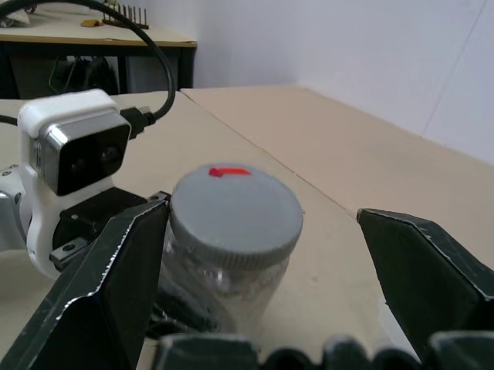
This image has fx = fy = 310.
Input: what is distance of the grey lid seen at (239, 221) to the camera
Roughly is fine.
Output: Looks like 10 cm.
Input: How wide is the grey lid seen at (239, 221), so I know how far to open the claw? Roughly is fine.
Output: 5 cm wide.
